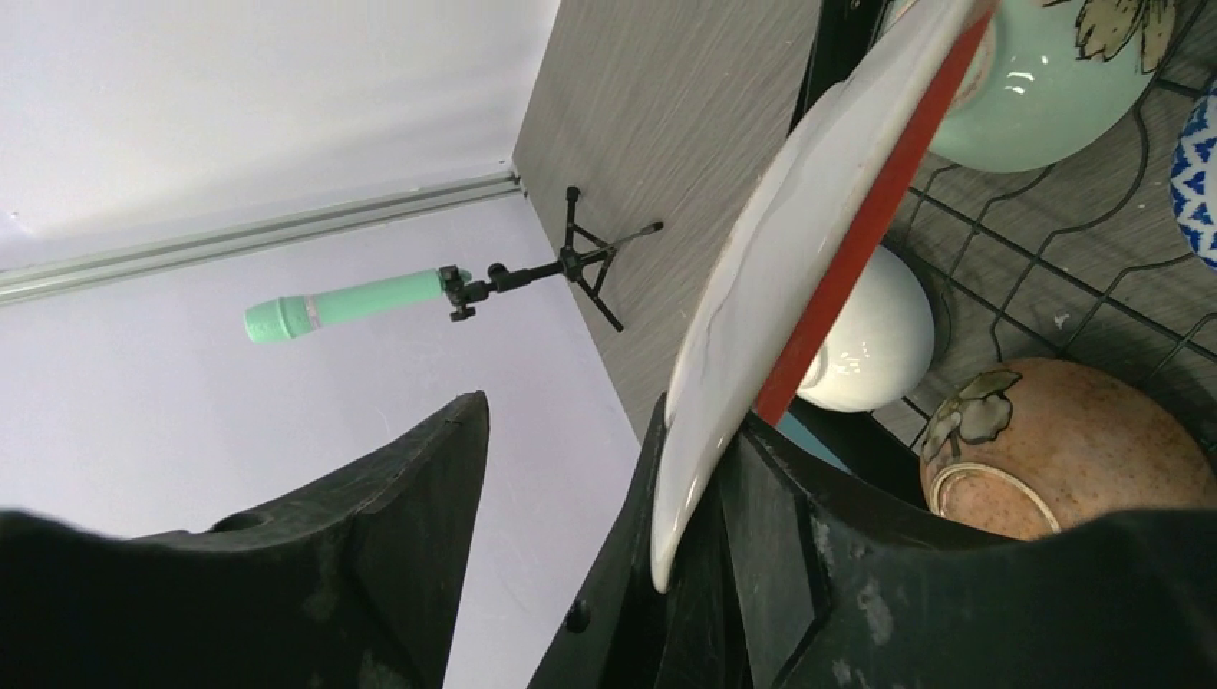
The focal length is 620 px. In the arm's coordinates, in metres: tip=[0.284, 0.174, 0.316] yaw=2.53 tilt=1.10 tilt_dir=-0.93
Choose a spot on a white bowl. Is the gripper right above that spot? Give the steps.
White bowl: at (876, 352)
Going straight down, the gripper lands at: (1187, 210)
Error right in the image ≈ -0.088 m
Error up in the image ≈ -0.110 m
Image right, in the arm's axes = (cos(yaw), sin(yaw)) = (cos(2.53), sin(2.53)) = (-0.819, 0.574)
Image up, in the arm's axes = (-sin(yaw), cos(yaw)) = (-0.574, -0.819)
Move = error right × image right + error up × image up = -0.088 × (-0.819, 0.574) + (-0.110) × (-0.574, -0.819) = (0.135, 0.040) m
Target = tip + move = (0.284, 0.174) + (0.135, 0.040) = (0.419, 0.214) m
Distance to move = √(0.135² + 0.040²) = 0.141 m
Lined up (within 0.02 m)? 0.141 ≥ 0.02, so no
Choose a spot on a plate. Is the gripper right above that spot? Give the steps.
Plate: at (792, 226)
Going straight down, the gripper lands at: (1187, 210)
Error right in the image ≈ 0.022 m (measured in the arm's xy plane; from this camera angle, the point appears left of the landing spot)
Error up in the image ≈ 0.052 m (measured in the arm's xy plane; from this camera angle, the point appears below the landing spot)
Image right, in the arm's axes = (cos(yaw), sin(yaw)) = (cos(2.53), sin(2.53)) = (-0.819, 0.574)
Image up, in the arm's axes = (-sin(yaw), cos(yaw)) = (-0.574, -0.819)
Move = error right × image right + error up × image up = 0.022 × (-0.819, 0.574) + 0.052 × (-0.574, -0.819) = (-0.048, -0.030) m
Target = tip + move = (0.284, 0.174) + (-0.048, -0.030) = (0.236, 0.144) m
Distance to move = √((-0.048)² + (-0.030)²) = 0.057 m
Lined up (within 0.02 m)? 0.057 ≥ 0.02, so no
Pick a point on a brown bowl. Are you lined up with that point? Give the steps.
Brown bowl: at (1054, 448)
Going straight down, the gripper lands at: (1187, 210)
Error right in the image ≈ 0.016 m (measured in the arm's xy plane; from this camera angle, the point appears left of the landing spot)
Error up in the image ≈ -0.098 m
Image right, in the arm's axes = (cos(yaw), sin(yaw)) = (cos(2.53), sin(2.53)) = (-0.819, 0.574)
Image up, in the arm's axes = (-sin(yaw), cos(yaw)) = (-0.574, -0.819)
Move = error right × image right + error up × image up = 0.016 × (-0.819, 0.574) + (-0.098) × (-0.574, -0.819) = (0.043, 0.089) m
Target = tip + move = (0.284, 0.174) + (0.043, 0.089) = (0.327, 0.263) m
Distance to move = √(0.043² + 0.089²) = 0.099 m
Lined up (within 0.02 m)? 0.099 ≥ 0.02, so no
